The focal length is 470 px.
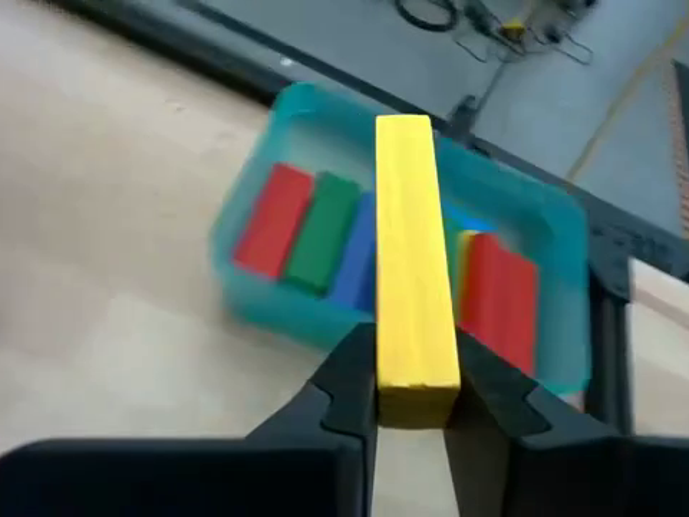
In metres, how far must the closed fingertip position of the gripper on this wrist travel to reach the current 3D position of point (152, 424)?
0.16

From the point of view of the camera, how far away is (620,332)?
29.6 cm

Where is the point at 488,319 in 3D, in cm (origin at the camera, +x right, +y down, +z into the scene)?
(7.9, 3.3, 24.9)

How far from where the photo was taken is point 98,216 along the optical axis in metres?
0.26

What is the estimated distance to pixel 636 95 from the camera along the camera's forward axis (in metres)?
2.25

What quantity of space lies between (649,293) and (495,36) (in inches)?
83.38

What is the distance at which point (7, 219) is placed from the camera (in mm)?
240

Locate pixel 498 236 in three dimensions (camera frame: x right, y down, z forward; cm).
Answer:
(10.2, -1.5, 30.2)

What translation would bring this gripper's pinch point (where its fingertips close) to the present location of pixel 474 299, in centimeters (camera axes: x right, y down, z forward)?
(5.7, 0.4, 14.7)

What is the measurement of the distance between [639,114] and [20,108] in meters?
2.56

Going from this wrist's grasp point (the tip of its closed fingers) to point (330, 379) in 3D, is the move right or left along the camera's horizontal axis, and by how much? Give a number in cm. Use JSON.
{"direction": "left", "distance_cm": 1.7}

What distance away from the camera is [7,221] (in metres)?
0.24

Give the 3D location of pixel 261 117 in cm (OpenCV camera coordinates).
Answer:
(-5.6, -9.7, 32.2)

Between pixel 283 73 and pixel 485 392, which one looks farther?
pixel 283 73

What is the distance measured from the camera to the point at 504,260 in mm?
275

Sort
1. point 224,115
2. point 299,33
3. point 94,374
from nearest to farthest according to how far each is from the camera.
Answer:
1. point 94,374
2. point 224,115
3. point 299,33

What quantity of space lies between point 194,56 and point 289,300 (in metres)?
0.20

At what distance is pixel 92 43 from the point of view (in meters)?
0.31

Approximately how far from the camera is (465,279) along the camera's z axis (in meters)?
0.27

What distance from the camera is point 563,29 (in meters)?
2.31

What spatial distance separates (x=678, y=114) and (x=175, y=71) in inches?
107.79

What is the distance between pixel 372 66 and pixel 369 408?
6.121 feet

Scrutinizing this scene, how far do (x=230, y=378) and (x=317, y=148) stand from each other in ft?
0.47

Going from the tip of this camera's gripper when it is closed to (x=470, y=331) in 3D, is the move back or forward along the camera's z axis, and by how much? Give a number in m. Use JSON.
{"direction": "forward", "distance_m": 0.137}

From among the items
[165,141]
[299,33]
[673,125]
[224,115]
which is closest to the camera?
[165,141]

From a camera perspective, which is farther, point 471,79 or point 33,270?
point 471,79

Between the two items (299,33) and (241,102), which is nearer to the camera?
(241,102)
